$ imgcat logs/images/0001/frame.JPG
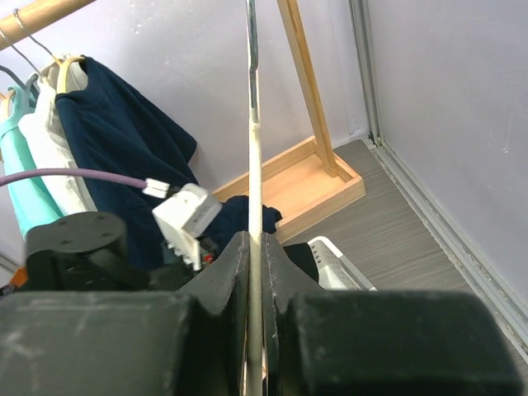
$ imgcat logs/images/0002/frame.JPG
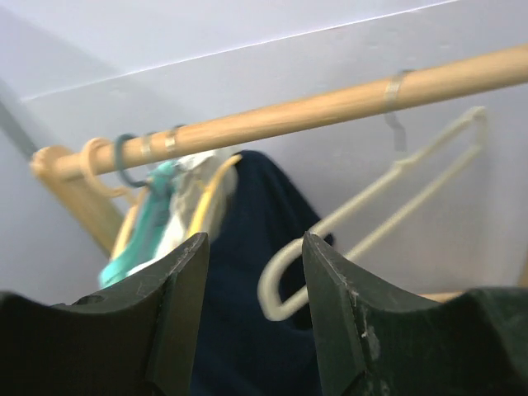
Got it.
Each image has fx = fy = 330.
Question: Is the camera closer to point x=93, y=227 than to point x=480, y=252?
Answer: Yep.

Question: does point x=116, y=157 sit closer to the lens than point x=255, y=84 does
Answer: Yep.

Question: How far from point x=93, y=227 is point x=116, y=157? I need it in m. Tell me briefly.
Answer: Point x=93, y=227 lies at a distance from point x=116, y=157 of about 0.118 metres.

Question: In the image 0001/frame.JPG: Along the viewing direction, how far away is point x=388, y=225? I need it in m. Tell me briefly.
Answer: The depth of point x=388, y=225 is 0.671 metres.

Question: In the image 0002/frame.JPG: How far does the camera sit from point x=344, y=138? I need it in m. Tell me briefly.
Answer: The camera is separated from point x=344, y=138 by 0.539 metres.

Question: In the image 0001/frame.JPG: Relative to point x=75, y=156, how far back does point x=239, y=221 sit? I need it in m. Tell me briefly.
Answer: The depth gap between point x=75, y=156 and the farther point x=239, y=221 is 0.284 metres.

